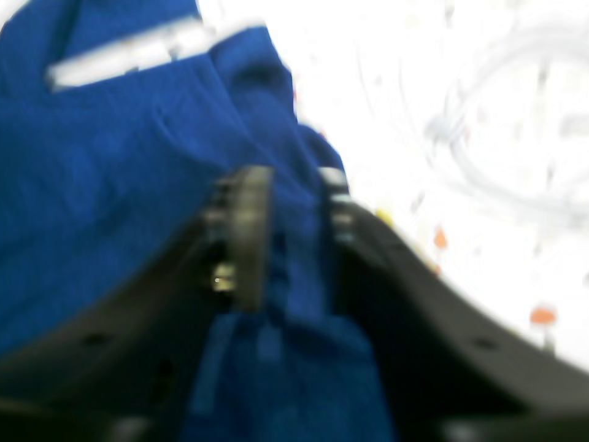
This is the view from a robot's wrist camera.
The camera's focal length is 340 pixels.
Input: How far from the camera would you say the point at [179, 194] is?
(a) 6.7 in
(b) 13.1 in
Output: a
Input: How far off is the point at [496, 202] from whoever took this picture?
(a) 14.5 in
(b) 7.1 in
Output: b
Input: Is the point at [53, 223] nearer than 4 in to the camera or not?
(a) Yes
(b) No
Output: b
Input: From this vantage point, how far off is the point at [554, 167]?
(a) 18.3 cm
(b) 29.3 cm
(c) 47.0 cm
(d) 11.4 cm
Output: a
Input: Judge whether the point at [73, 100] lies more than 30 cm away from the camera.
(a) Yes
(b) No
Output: b
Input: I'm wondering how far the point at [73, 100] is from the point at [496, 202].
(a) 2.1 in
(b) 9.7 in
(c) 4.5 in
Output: b
